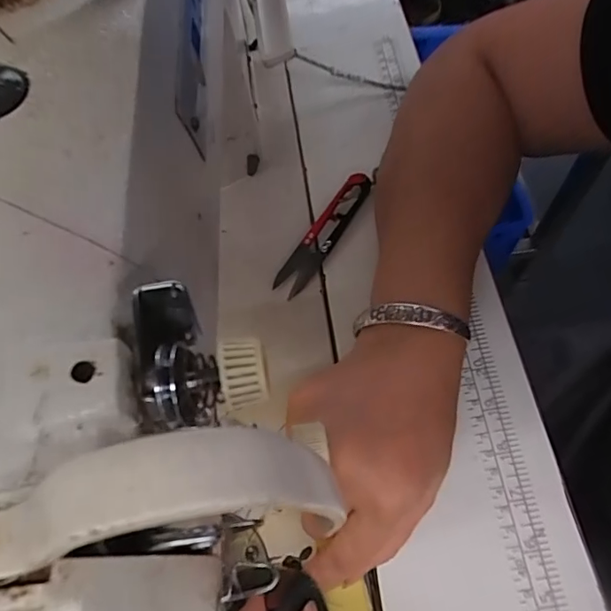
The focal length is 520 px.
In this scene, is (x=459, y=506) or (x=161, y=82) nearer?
(x=161, y=82)

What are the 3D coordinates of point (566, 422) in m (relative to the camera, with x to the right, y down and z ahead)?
(0.221, 0.099, 0.440)

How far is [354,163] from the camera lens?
0.407 metres

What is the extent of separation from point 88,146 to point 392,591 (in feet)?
0.844

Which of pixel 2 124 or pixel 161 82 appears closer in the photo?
pixel 2 124

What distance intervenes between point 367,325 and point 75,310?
19.7cm

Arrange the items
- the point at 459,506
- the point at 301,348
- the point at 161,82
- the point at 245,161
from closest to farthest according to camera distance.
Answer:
the point at 161,82
the point at 459,506
the point at 301,348
the point at 245,161

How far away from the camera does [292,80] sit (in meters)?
0.436

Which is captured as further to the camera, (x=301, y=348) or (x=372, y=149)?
(x=372, y=149)

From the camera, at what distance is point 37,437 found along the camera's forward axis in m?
0.091

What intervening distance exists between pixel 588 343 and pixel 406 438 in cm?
33.5

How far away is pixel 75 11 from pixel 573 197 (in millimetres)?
867

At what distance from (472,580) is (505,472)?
59mm

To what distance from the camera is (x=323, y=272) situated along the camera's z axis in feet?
1.171

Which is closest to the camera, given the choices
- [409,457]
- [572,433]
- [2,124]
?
[2,124]

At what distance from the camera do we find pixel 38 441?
3.57 inches

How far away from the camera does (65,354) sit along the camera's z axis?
96 mm

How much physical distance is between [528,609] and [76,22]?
0.313 meters

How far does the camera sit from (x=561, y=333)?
53.2 cm

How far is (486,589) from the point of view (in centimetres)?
27.0

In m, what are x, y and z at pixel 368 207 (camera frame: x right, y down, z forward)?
(0.045, -0.070, 0.372)

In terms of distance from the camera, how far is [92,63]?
13.5cm

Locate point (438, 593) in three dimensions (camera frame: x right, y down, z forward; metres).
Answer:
(0.069, 0.150, 0.271)
